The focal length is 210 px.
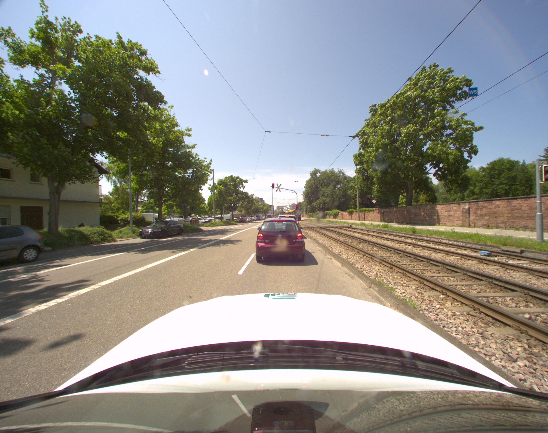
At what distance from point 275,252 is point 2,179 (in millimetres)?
21982

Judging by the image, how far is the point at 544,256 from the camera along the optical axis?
6625 millimetres

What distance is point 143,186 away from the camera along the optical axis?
2212 cm

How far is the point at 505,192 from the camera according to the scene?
5628cm

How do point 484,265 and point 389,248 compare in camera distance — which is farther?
point 389,248

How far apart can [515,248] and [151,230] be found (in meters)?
20.6

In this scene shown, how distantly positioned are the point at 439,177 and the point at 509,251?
22.2 metres

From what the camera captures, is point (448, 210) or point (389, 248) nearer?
point (389, 248)

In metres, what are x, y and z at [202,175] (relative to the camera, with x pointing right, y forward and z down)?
(-8.50, 23.04, -4.39)

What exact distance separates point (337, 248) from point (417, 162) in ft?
60.4

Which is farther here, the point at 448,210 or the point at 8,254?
the point at 448,210

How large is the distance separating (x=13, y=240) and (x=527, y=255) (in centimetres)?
1768

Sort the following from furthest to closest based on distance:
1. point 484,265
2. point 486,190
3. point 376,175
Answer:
point 486,190 → point 376,175 → point 484,265

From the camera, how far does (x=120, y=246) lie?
12.4 m

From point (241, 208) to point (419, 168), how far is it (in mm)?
46892

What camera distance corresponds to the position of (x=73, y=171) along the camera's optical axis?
1146cm

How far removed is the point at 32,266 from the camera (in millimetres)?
7263

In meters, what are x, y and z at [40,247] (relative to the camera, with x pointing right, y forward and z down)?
(-9.70, 8.38, 1.30)

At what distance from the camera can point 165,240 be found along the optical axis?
14.9 meters

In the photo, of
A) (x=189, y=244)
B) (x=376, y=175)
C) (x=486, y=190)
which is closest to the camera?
(x=189, y=244)

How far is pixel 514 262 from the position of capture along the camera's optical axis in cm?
638

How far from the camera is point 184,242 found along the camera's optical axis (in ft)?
41.5

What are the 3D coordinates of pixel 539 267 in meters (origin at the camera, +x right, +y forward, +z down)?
(7.28, 5.70, 1.44)
